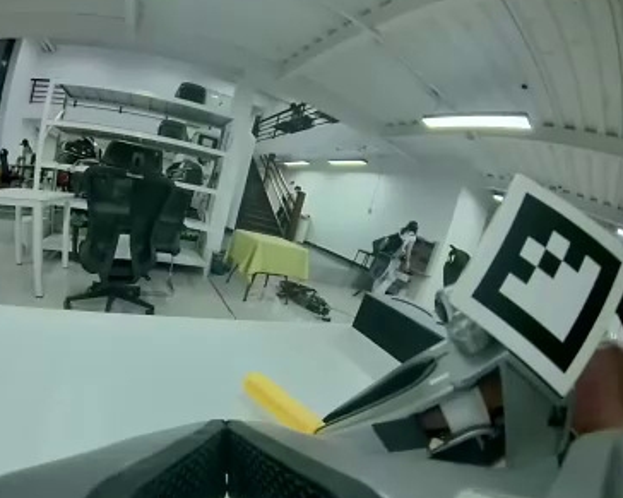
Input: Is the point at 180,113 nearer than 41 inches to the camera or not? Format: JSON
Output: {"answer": false}
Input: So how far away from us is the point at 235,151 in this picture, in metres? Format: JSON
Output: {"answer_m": 3.098}
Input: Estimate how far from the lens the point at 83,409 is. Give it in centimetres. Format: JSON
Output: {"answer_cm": 11.2}
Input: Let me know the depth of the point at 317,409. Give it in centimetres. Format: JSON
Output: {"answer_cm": 22.7}
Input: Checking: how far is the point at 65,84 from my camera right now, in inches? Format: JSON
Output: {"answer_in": 62.5}
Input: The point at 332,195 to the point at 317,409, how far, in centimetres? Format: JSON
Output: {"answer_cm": 653.4}
